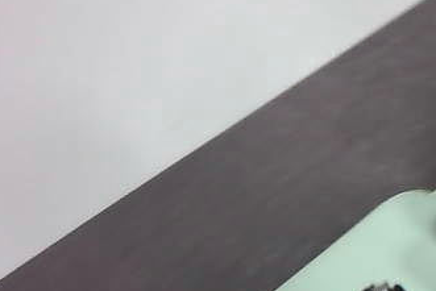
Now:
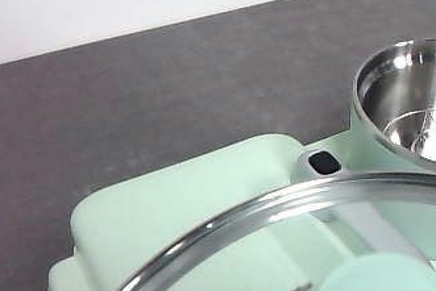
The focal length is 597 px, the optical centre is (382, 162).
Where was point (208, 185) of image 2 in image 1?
[358, 267]
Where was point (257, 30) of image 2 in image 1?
[343, 85]
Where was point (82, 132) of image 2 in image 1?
[215, 240]
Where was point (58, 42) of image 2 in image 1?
[167, 159]
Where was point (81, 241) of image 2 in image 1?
out of view
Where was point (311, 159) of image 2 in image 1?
out of view
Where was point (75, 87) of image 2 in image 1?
[196, 197]
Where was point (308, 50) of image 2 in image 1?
[399, 87]
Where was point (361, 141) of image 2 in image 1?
out of view
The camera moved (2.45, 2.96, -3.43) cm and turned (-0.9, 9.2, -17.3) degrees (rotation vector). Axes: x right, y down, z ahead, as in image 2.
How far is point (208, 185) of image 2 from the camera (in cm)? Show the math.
In image 1: (358, 267)
Lens distortion: small
Corrected for the turn = (358, 267) rotated by (0.9, -9.2, 17.3) degrees = (232, 233)
Shift in y = 233 - 185 = 48 px
Pixels from centre = 233 - 162 = 71 px
Depth = (focal length * move down - pixels from centre * move ahead) / shift = (597 * 2.96 - 71 * (-3.43)) / 48 = (1767.12 - (-243.53)) / 48 = 2010.65 / 48 = 41.9 cm
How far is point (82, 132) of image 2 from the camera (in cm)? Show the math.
In image 1: (215, 240)
Lens distortion: small
Corrected for the turn = (215, 240) rotated by (0.9, -9.2, 17.3) degrees = (92, 164)
Shift in y = 164 - 132 = 32 px
Pixels from centre = 164 - 162 = 2 px
Depth = (focal length * move down - pixels from centre * move ahead) / shift = (597 * 2.96 - 2 * (-3.43)) / 32 = (1767.12 - (-6.86)) / 32 = 1773.98 / 32 = 55.4 cm
